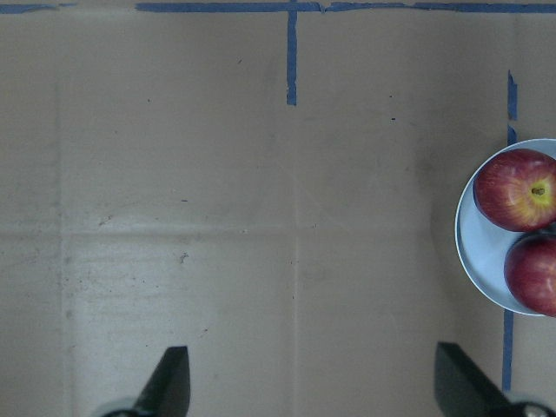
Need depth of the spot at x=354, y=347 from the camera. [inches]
The distance from the camera to the spot at x=354, y=347 is 17 inches.

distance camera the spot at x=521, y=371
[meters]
Along the camera's viewing axis, the spot at x=521, y=371 is 0.43 meters out.

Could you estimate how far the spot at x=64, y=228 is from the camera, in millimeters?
Along the camera's viewing axis, the spot at x=64, y=228 is 425 millimeters out.

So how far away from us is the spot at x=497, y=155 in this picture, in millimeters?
The distance from the camera to the spot at x=497, y=155 is 384 millimeters.

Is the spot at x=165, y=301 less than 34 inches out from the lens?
yes

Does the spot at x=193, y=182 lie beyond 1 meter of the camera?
no

